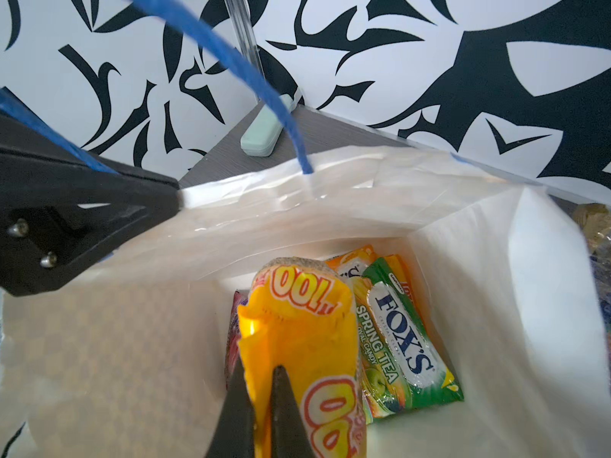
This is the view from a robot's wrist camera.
Question: What is the distance between the camera and the point at (x=280, y=175)? No need to be exact.
Answer: roughly 0.13 m

Question: Distance between the point at (x=445, y=24) and the point at (x=5, y=66) please
No need to be exact.
Answer: roughly 0.68 m

Question: Distance of the point at (x=381, y=53) from the lens? No need to be exact.
Answer: roughly 0.49 m

Question: Need depth of the point at (x=101, y=43) from the camera. No need to be exact.
Answer: roughly 0.44 m

Question: Is it the case that the point at (x=5, y=66) lies farther from the camera than the point at (x=111, y=132)?
Answer: no

Question: Say the depth of the point at (x=445, y=24). No need to be exact.
Answer: roughly 0.41 m

Question: What distance is there between the point at (x=381, y=53) and the point at (x=101, y=43)? No need to be exact.
Answer: roughly 0.52 m

Question: Checking: how far is the point at (x=8, y=77) from my camera right now? No need to be exact.
Answer: roughly 0.36 m

